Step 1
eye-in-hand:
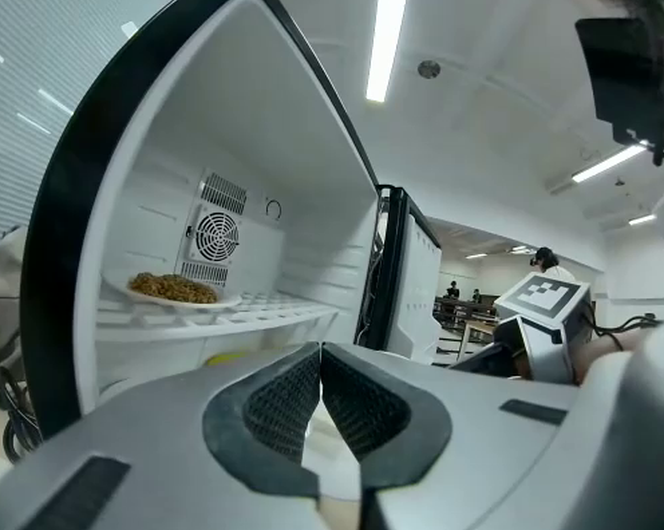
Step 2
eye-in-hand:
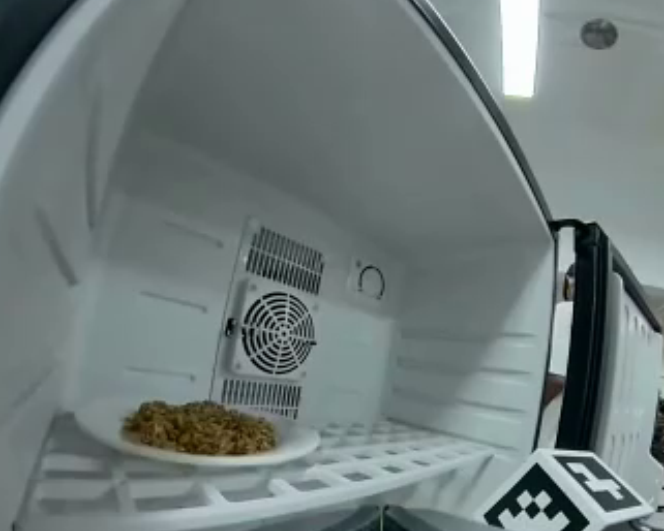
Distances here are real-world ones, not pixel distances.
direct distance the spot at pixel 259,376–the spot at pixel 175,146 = 0.219 meters.
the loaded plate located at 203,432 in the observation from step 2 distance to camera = 0.146 meters.
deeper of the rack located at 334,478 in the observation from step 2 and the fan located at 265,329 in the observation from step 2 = The fan.
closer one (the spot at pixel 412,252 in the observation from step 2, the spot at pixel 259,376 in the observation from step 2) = The spot at pixel 259,376 in the observation from step 2.
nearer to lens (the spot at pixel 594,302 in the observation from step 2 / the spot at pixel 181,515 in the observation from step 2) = The spot at pixel 181,515 in the observation from step 2.
